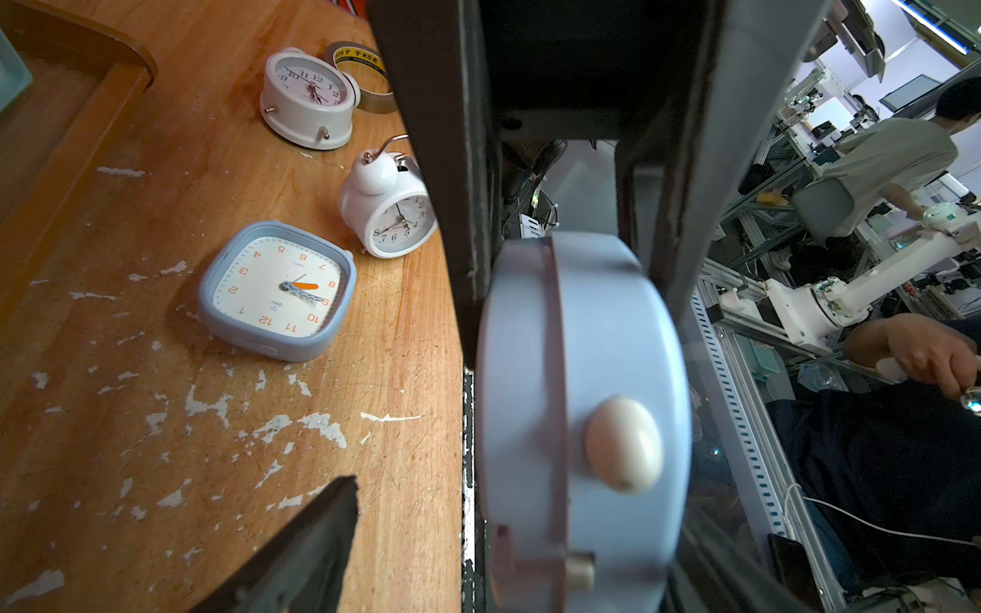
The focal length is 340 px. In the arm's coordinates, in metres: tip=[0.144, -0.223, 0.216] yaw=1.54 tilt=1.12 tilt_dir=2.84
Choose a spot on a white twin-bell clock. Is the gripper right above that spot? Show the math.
White twin-bell clock: pixel (393, 217)
Spot straight below the gripper: (361, 522)
Offset right in the picture ≈ -0.026 m, ignoring height (the point only appears right of the landing spot because of the viewpoint)
Offset up in the picture ≈ 0.219 m
Picture right, in the arm's axes = (cos(yaw), sin(yaw)) = (cos(1.54), sin(1.54)) = (0.031, 1.000)
Picture up, in the arm's axes = (-sin(yaw), cos(yaw)) = (-1.000, 0.031)
Move = offset right × picture right + offset up × picture up = -0.026 × (0.031, 1.000) + 0.219 × (-1.000, 0.031) = (-0.220, -0.019) m
Goal = tip + move = (0.144, -0.223) + (-0.220, -0.019) = (-0.076, -0.242) m
Length of the move = √((-0.220)² + (-0.019)²) = 0.221 m
Lined up (within 0.02 m)? 0.221 ≥ 0.02, so no
